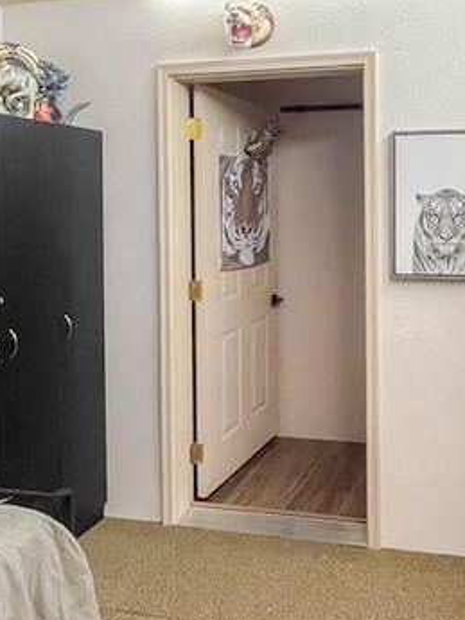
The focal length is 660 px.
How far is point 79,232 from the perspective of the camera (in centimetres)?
316

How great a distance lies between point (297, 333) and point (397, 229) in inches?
69.8

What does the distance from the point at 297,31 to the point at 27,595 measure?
224 centimetres

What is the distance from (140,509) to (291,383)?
1.37 meters

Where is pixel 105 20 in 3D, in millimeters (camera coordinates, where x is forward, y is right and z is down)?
(3145, -585, -1371)

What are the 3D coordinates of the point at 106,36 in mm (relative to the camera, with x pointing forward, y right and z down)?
(3158, -576, -1298)

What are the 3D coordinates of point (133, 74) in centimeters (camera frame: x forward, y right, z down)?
(314, -45, -111)

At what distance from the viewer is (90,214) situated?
3.21 metres

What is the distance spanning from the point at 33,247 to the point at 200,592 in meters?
1.51

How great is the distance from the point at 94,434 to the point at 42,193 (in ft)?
3.74

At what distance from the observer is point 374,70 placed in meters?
2.64

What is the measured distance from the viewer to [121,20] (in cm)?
311

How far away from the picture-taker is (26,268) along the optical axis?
9.53 feet

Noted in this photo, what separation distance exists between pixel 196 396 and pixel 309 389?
1.19m

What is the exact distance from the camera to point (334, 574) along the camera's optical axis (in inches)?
110

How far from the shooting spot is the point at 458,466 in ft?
9.15

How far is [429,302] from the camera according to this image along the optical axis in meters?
2.73

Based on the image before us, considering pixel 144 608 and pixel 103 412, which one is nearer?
pixel 144 608

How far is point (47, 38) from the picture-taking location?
130 inches

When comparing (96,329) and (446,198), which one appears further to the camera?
(96,329)

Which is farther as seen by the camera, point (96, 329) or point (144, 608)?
point (96, 329)
